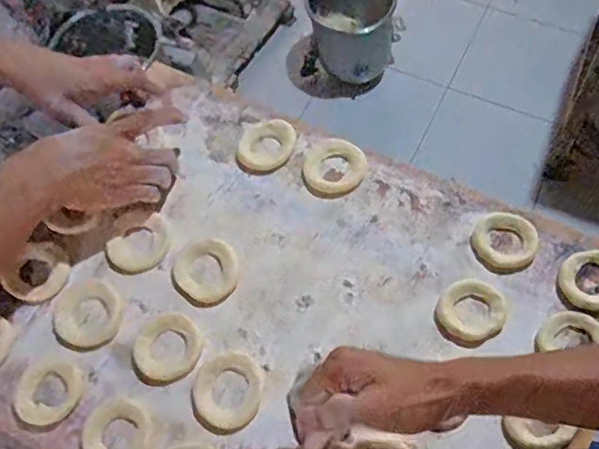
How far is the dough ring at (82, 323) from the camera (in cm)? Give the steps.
Endpoints: (51, 315), (123, 315)
Actual size ≈ 6.9 cm
Size in pixels = 123 − 51 = 72 px
Focal length ≈ 550 px
Depth = focal length × actual size / size in pixels = 550 × 6.9 / 72 = 52.7 cm
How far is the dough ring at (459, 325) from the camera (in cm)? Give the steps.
Endpoints: (434, 313), (507, 313)
Actual size ≈ 6.9 cm
Size in pixels = 507 − 434 = 73 px
Depth = focal length × actual size / size in pixels = 550 × 6.9 / 73 = 52.0 cm
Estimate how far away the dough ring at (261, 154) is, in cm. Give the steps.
Endpoints: (237, 146), (296, 146)
Actual size ≈ 6.4 cm
Size in pixels = 296 − 237 = 59 px
Depth = focal length × actual size / size in pixels = 550 × 6.4 / 59 = 59.7 cm
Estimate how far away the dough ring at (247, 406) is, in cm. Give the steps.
Endpoints: (226, 351), (226, 435)
Actual size ≈ 7.7 cm
Size in pixels = 435 − 351 = 84 px
Depth = focal length × actual size / size in pixels = 550 × 7.7 / 84 = 50.4 cm
